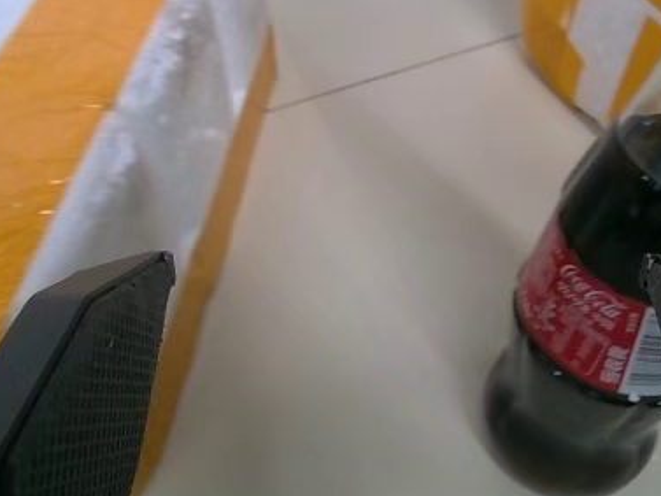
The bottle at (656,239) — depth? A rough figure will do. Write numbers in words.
fourteen centimetres

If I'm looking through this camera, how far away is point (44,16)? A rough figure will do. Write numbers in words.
twenty-three centimetres

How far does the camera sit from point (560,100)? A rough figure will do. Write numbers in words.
thirty-five centimetres

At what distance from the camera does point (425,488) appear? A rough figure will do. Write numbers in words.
twenty-two centimetres

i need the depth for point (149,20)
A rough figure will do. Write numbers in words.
twenty-three centimetres

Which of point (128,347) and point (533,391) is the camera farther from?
point (533,391)

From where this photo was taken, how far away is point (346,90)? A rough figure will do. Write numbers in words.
thirty-six centimetres

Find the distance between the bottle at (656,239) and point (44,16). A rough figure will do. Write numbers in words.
twenty centimetres

